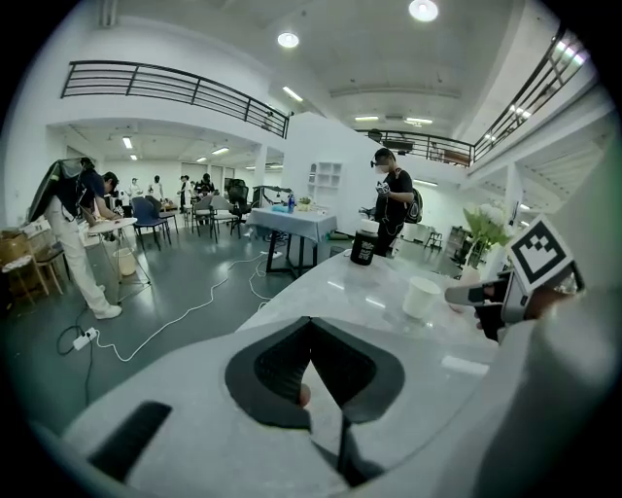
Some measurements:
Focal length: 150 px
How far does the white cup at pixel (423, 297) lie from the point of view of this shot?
0.8 feet.
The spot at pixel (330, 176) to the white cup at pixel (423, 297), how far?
12.8 feet.
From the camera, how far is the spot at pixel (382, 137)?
13.6 feet.
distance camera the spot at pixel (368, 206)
11.1 feet.
